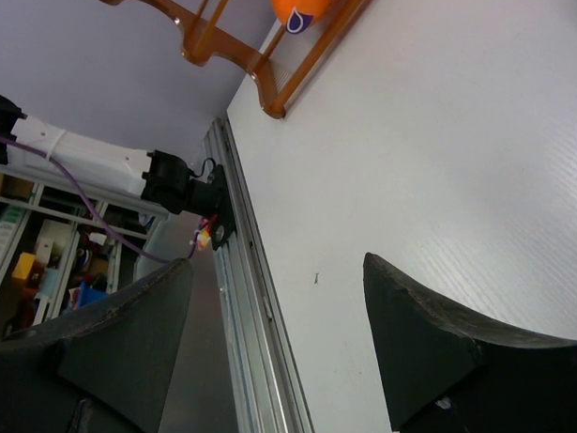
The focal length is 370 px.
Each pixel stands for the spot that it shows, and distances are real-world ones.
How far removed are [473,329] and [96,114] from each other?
0.932 meters

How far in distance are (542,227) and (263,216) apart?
38.2cm

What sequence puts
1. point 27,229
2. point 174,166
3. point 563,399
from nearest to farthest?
point 563,399, point 174,166, point 27,229

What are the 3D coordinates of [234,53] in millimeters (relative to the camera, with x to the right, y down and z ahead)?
(-91, -272, 614)

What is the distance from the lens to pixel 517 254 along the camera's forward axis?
9.56 inches

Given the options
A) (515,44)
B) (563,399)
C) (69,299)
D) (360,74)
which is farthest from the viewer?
(69,299)

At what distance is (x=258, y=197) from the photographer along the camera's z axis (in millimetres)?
589

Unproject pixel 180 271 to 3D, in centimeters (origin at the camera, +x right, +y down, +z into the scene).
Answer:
(-3.8, 2.0, 13.2)

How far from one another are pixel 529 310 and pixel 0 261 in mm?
2595

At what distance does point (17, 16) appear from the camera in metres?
0.688

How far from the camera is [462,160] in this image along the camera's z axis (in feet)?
0.982

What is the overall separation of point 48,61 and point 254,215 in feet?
1.827

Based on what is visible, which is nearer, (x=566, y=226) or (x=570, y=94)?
(x=566, y=226)

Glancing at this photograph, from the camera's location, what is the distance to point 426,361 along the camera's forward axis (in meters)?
0.080

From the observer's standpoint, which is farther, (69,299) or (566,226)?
(69,299)

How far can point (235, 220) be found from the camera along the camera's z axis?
2.069ft

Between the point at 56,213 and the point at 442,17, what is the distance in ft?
8.971

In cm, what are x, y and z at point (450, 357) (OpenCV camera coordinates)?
(3.0, 2.6, 6.8)

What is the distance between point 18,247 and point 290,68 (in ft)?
7.876

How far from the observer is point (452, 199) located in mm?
296

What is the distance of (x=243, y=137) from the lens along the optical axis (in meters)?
0.716

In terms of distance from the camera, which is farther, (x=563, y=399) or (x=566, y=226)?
(x=566, y=226)

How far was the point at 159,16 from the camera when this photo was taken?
740 millimetres
